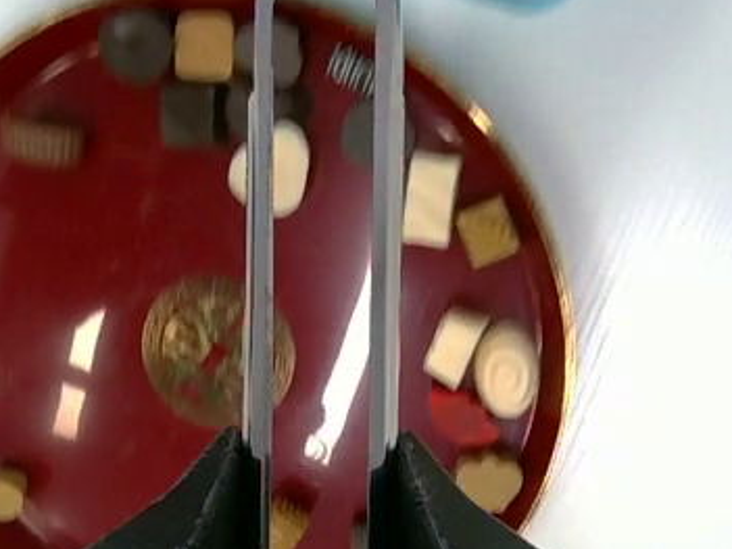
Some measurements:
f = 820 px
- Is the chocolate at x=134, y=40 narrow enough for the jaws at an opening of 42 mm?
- yes
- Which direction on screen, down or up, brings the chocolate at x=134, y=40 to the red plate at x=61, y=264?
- down
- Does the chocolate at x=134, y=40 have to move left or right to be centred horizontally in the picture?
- right
